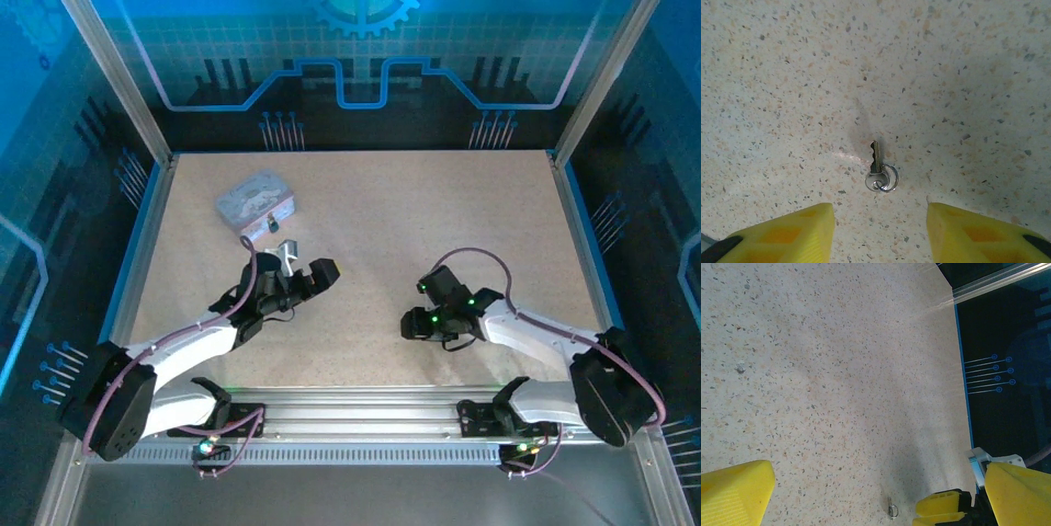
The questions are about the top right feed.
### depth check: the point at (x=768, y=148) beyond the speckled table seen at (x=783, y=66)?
yes

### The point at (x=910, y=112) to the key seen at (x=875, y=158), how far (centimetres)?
A straight line from the point at (x=910, y=112) to the key seen at (x=875, y=158) would be 3.2 centimetres long.

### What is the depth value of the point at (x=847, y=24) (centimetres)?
The picture puts the point at (x=847, y=24) at a depth of 11.1 centimetres.

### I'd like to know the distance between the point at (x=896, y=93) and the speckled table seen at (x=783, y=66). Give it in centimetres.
From the point at (x=896, y=93) to the speckled table seen at (x=783, y=66) it is 7.6 centimetres.

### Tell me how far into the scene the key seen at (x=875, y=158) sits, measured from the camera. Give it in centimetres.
The depth at the key seen at (x=875, y=158) is 11.9 centimetres.

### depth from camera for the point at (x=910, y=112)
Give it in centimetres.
The picture puts the point at (x=910, y=112) at a depth of 10.9 centimetres.

